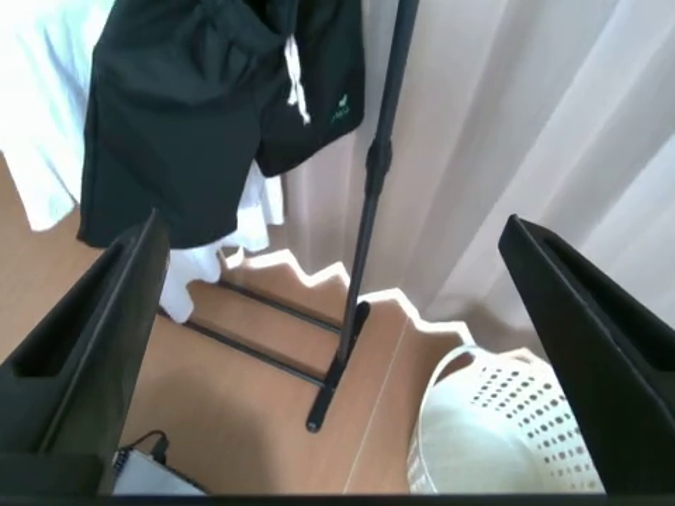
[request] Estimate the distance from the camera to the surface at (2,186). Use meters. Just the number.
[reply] 1.53
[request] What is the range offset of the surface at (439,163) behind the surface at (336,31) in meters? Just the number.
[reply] 0.26
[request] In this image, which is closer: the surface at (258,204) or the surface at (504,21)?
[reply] surface at (504,21)
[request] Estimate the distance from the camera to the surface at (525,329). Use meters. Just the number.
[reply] 1.19
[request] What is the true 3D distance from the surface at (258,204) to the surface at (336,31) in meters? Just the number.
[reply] 0.41
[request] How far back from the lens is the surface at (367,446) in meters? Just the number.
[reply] 1.15
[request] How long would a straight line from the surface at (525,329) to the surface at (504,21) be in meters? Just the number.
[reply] 0.77
